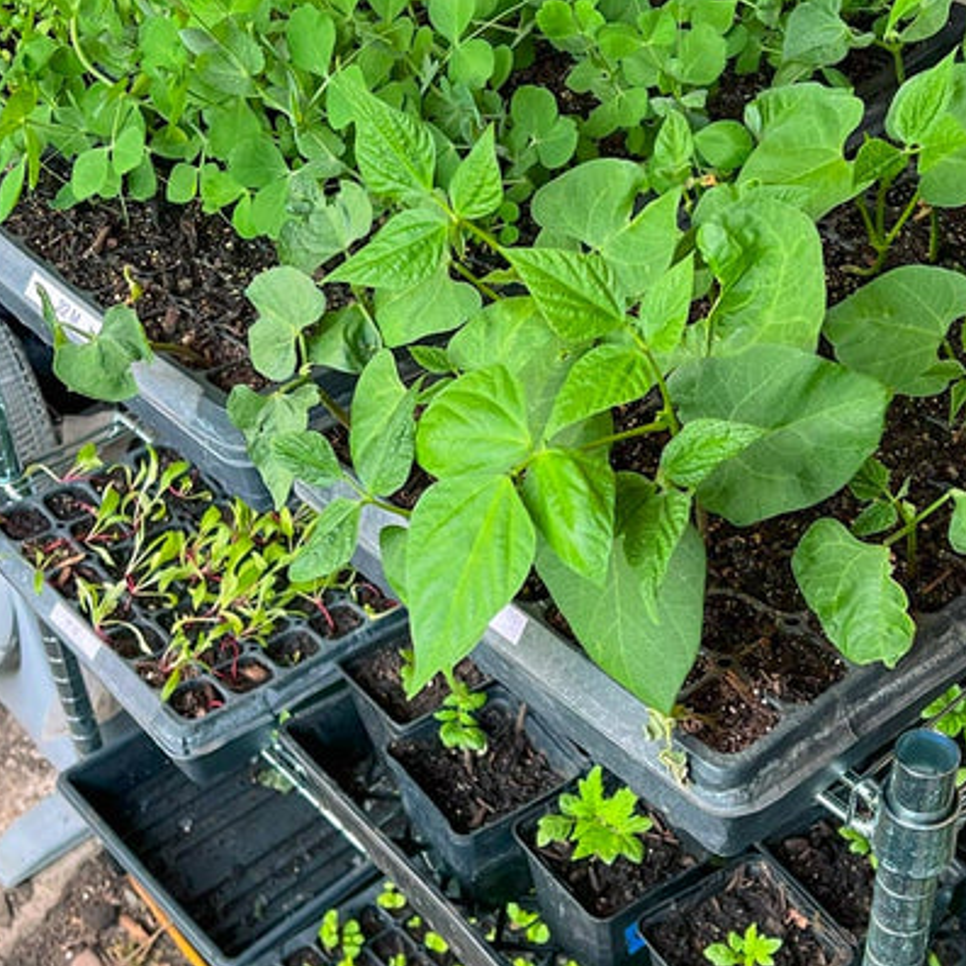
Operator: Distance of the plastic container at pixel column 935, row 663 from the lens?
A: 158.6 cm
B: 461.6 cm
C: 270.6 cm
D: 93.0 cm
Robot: D
